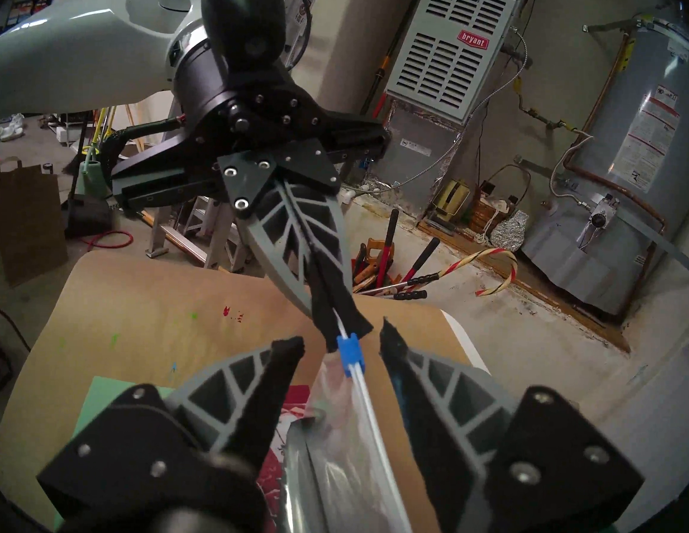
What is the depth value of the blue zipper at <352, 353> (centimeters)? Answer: 12.0 cm
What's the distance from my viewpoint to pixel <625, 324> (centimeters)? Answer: 116.8 cm
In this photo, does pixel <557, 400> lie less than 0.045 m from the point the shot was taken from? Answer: no
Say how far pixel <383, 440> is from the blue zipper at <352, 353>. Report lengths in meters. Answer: 0.173 m
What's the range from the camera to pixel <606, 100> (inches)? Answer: 40.3 in
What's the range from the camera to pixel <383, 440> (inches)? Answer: 9.6 in
